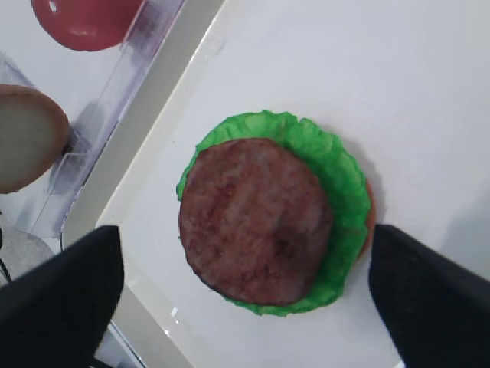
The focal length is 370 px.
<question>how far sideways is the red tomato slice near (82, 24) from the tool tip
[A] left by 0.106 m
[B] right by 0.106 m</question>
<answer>A</answer>
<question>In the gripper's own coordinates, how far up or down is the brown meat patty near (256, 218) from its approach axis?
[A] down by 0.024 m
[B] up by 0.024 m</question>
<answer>A</answer>
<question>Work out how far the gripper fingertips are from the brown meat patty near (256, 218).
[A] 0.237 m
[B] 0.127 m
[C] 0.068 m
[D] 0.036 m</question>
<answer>C</answer>
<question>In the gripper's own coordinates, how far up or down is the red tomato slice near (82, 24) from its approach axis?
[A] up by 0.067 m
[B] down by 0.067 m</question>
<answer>A</answer>
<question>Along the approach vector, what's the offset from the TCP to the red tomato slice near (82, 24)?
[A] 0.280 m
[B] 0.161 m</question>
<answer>B</answer>
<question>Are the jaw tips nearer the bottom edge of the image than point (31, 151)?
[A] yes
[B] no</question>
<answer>A</answer>
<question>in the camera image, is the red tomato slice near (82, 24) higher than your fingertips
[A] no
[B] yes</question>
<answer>B</answer>
